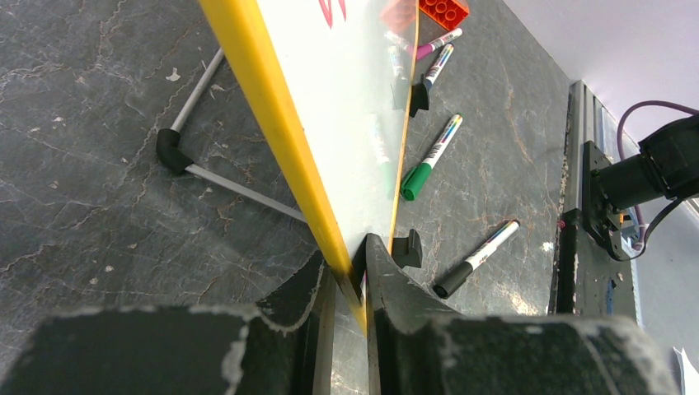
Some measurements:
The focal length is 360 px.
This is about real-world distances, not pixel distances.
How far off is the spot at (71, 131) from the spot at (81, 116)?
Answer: 0.4 inches
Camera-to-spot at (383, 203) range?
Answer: 7.1 inches
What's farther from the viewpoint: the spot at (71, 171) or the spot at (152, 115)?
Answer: the spot at (152, 115)
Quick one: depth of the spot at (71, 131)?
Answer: 6.7 inches
